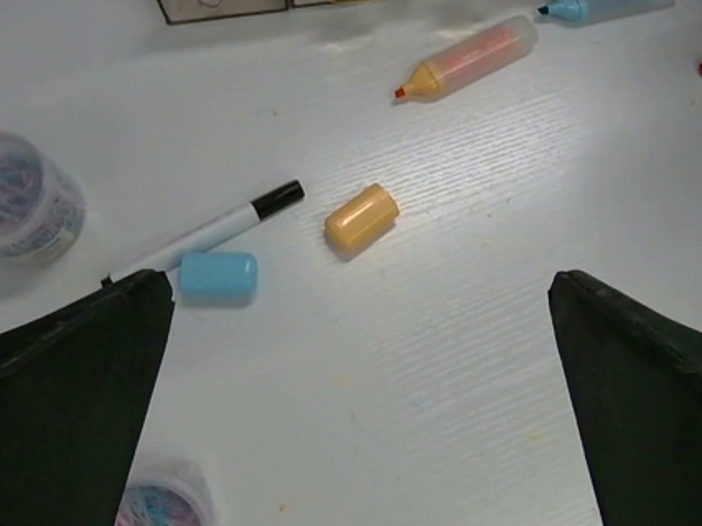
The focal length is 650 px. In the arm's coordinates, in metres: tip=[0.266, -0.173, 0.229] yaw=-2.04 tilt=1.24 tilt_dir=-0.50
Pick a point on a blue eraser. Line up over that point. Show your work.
Blue eraser: at (211, 276)
Going straight down, the gripper lands at: (340, 378)
Error right in the picture ≈ -0.070 m
Error up in the picture ≈ 0.051 m
Picture right, in the arm's axes = (cos(yaw), sin(yaw)) = (cos(-2.04), sin(-2.04)) = (-0.452, -0.892)
Picture up, in the arm's axes = (-sin(yaw), cos(yaw)) = (0.892, -0.452)
Move = error right · picture right + error up · picture up = -0.070 · (-0.452, -0.892) + 0.051 · (0.892, -0.452) = (0.077, 0.039) m
Goal = tip + move = (0.266, -0.173) + (0.077, 0.039) = (0.343, -0.134) m
Distance to move = √(0.077² + 0.039²) = 0.086 m
Lined up before the move (within 0.02 m)? 0.086 ≥ 0.02, so no
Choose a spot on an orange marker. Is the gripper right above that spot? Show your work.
Orange marker: at (501, 45)
Going straight down, the gripper lands at: (340, 378)
Error right in the picture ≈ 0.099 m
Error up in the picture ≈ 0.204 m
Picture right, in the arm's axes = (cos(yaw), sin(yaw)) = (cos(-2.04), sin(-2.04)) = (-0.452, -0.892)
Picture up, in the arm's axes = (-sin(yaw), cos(yaw)) = (0.892, -0.452)
Move = error right · picture right + error up · picture up = 0.099 · (-0.452, -0.892) + 0.204 · (0.892, -0.452) = (0.137, -0.181) m
Goal = tip + move = (0.266, -0.173) + (0.137, -0.181) = (0.403, -0.354) m
Distance to move = √(0.137² + (-0.181)²) = 0.227 m
Lined up (within 0.02 m)? 0.227 ≥ 0.02, so no
